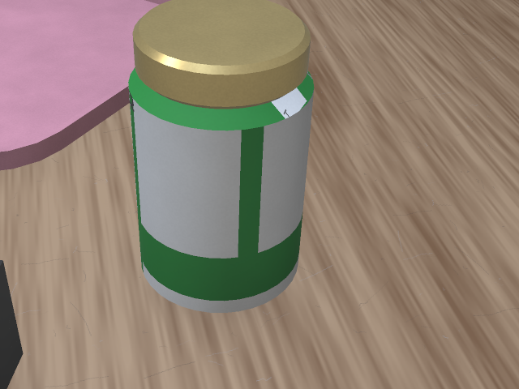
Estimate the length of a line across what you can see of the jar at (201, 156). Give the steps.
Physical size ≈ 6.0 cm
Opposite edges: (134, 156), (307, 156)
Apparent size = 307 - 134 = 173 px
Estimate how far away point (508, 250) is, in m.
0.333
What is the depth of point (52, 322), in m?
0.290
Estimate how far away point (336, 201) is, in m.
0.356
